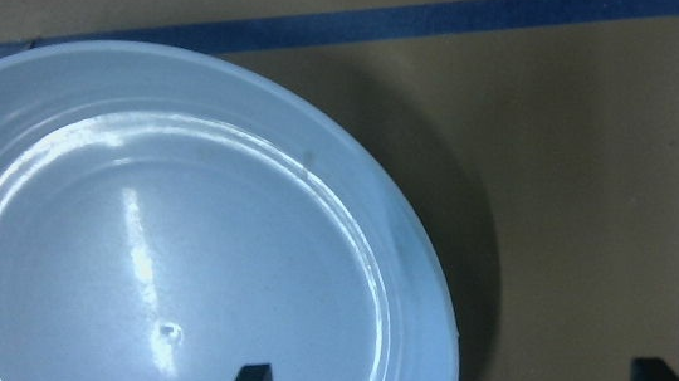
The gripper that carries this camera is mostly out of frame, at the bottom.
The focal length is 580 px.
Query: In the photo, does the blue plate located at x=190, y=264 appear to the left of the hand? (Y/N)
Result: Y
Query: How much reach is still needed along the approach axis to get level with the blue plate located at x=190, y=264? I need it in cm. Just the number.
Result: 4.1
